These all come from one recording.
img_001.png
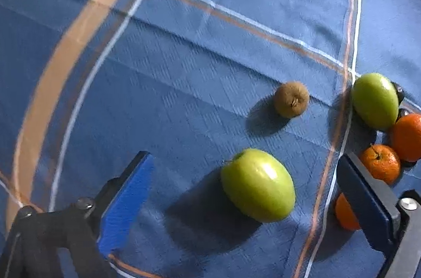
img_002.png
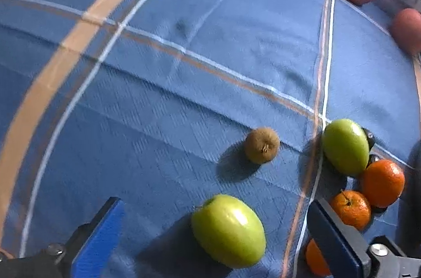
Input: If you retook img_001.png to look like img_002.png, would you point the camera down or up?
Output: up
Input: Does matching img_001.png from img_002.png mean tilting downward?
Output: yes
